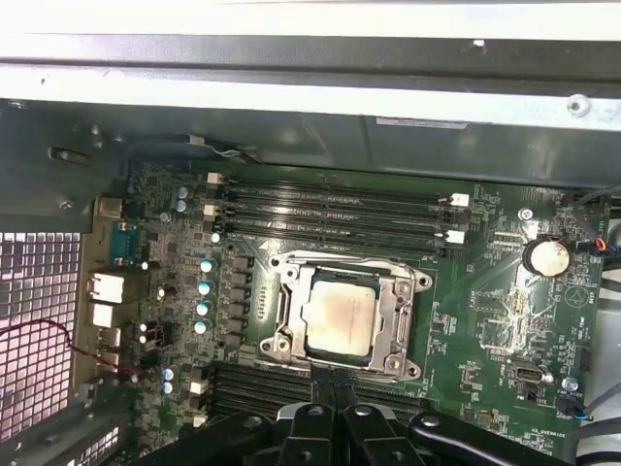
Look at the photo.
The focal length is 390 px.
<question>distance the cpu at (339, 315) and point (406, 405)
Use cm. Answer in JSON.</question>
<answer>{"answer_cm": 6.9}</answer>
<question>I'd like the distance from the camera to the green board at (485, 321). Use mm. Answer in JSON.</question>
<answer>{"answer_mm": 230}</answer>
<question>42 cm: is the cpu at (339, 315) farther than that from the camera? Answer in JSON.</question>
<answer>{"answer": false}</answer>
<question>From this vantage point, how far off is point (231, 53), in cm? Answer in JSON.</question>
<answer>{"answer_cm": 9.7}</answer>
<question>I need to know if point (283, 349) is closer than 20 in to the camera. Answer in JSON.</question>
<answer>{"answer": true}</answer>
